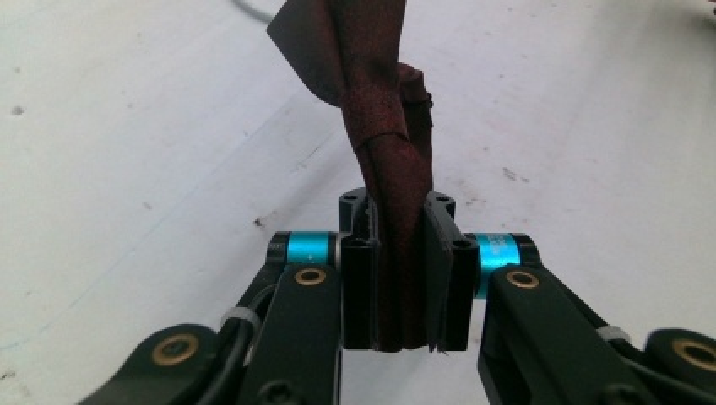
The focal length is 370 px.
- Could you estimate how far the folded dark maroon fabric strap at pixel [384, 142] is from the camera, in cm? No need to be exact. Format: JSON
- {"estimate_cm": 8}
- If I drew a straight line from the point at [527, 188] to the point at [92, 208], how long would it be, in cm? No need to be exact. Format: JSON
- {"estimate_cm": 24}
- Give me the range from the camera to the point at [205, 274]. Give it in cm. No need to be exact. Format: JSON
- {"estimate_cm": 17}
